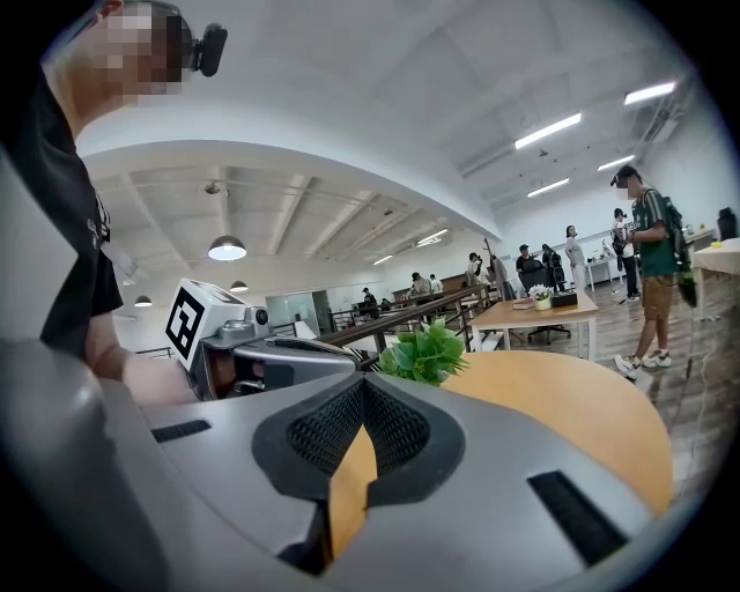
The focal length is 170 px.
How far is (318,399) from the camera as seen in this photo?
68 mm

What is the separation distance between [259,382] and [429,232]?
621.9 centimetres

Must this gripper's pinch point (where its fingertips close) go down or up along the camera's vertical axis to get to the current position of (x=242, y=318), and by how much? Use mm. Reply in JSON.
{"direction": "up", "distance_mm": 24}

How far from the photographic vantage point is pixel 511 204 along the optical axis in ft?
14.433

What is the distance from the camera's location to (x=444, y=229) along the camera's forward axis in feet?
17.608

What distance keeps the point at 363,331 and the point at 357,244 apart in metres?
5.142

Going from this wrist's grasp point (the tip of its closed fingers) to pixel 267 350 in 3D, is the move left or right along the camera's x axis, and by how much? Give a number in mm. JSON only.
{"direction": "left", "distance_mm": 77}

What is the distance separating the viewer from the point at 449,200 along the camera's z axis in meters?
2.385

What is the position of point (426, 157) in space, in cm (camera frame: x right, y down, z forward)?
(92.9, -213.7, 233.1)

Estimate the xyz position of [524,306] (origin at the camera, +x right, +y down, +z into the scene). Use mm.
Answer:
(1393, 141, 1254)

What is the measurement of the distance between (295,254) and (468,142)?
616.5 cm

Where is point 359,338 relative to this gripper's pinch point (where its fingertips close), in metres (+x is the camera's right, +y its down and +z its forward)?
(-0.045, 0.216, 0.872)

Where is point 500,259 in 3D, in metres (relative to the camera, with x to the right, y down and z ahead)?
(2.037, -0.488, 2.308)

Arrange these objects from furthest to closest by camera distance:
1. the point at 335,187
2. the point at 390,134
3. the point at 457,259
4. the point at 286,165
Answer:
the point at 457,259, the point at 335,187, the point at 390,134, the point at 286,165

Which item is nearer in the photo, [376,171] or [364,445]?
[364,445]

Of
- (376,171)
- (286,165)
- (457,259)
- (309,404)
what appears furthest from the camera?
(457,259)

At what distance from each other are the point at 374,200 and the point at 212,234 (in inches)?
167.75

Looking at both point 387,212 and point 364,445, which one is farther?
point 387,212

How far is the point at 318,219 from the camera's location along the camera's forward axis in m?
4.519

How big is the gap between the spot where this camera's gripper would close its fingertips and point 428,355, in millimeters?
351

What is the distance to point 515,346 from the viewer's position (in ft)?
6.860

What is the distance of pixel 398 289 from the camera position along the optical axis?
587.9cm

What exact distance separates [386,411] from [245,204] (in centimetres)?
458.1

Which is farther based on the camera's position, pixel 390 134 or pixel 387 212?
pixel 387 212

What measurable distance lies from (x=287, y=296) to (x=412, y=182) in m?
5.450

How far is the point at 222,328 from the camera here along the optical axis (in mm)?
125

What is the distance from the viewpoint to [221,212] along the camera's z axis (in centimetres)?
279.3
